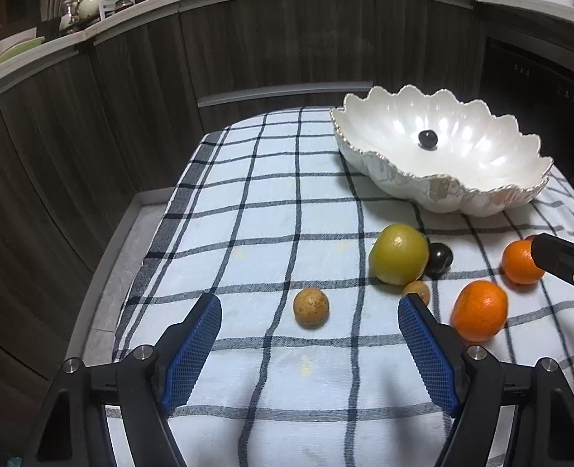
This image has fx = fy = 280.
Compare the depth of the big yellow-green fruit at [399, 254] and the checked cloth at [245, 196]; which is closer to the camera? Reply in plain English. The big yellow-green fruit is the nearer one.
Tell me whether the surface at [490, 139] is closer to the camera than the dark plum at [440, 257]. No.
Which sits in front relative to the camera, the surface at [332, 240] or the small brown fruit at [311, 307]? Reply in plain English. The nearer one is the small brown fruit at [311, 307].
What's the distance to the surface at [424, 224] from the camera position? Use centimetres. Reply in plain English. It's about 25.3 centimeters away.
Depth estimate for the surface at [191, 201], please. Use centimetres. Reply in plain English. It's 30.7 centimeters away.
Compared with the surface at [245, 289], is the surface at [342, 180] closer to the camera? No.
